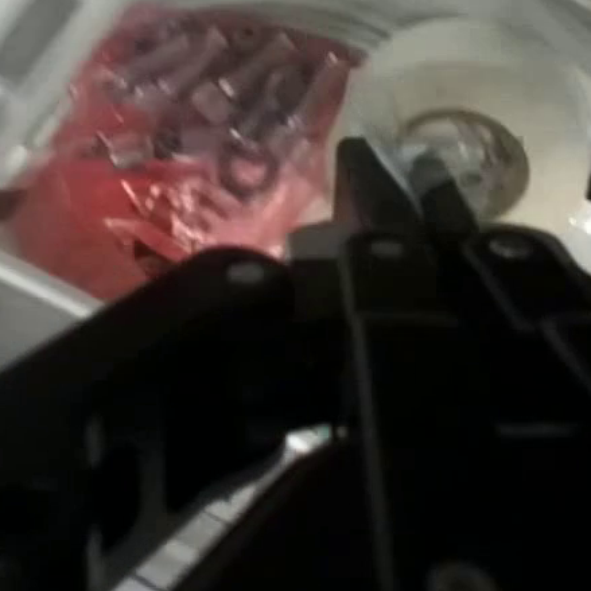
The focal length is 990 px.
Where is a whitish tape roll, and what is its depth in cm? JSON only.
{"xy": [537, 90], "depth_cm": 19.5}
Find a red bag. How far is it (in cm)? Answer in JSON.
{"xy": [159, 170], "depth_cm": 22.8}
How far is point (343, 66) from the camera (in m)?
0.217
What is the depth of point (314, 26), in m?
0.212
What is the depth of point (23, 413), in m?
0.094
